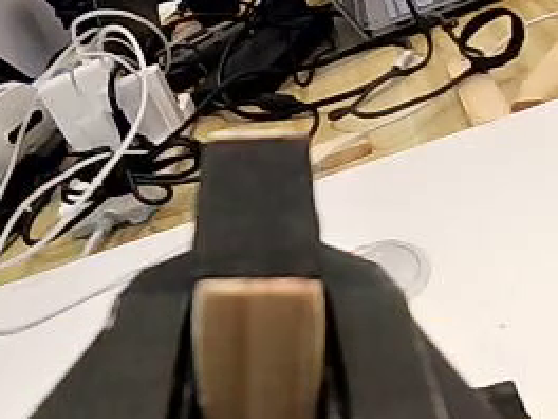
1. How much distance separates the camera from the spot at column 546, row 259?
11.4 inches.
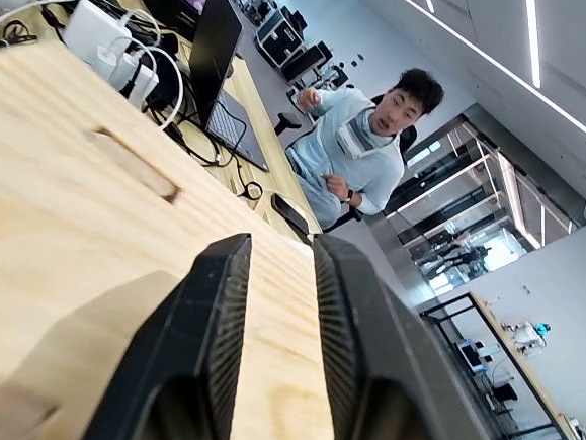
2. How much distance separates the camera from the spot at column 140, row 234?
4.5 inches.
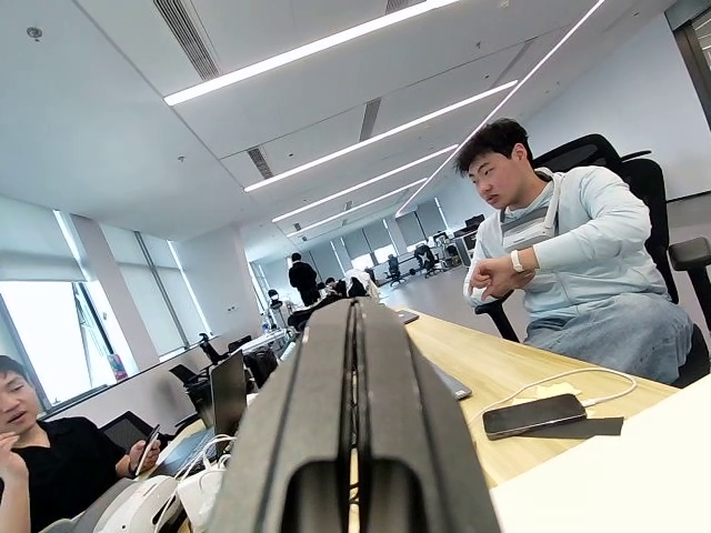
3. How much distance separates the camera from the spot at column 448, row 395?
2.6 inches.
